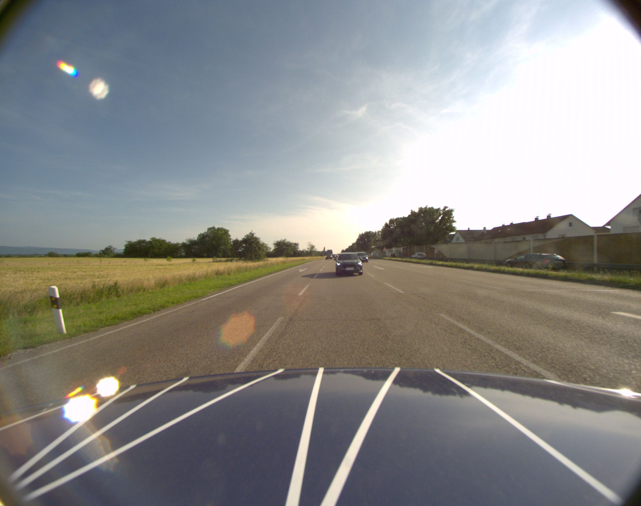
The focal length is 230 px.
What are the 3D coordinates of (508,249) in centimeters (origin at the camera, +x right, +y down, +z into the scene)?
(2367, -76, 2854)

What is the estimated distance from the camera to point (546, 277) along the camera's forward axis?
1082 cm

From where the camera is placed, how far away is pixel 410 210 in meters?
66.4

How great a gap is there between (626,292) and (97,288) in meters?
19.0

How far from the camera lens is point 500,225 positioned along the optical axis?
63.8 metres

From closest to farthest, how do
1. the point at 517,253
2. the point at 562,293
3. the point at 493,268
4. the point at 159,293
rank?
the point at 562,293 → the point at 159,293 → the point at 493,268 → the point at 517,253

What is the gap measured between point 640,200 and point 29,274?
71158mm

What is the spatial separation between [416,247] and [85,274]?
2433 inches

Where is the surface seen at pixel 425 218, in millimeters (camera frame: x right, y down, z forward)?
(27938, -10064, 60812)

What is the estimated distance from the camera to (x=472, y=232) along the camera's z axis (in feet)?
262

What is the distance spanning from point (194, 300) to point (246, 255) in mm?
31109

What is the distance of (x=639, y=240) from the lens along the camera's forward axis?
1622cm

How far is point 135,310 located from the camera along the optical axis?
22.2ft

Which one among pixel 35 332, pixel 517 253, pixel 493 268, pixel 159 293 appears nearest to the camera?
pixel 35 332

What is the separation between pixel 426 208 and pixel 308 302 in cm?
6498

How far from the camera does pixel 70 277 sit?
16.1 m

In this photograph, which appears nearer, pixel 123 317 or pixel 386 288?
pixel 123 317

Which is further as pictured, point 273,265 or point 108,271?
point 273,265

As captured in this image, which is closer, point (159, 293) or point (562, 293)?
point (562, 293)

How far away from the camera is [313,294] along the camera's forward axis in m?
9.32

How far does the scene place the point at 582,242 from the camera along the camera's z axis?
19.9 m

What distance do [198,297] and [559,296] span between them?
12.5 metres

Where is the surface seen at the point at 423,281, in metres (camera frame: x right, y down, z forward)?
(5.08, 1.30, 11.27)
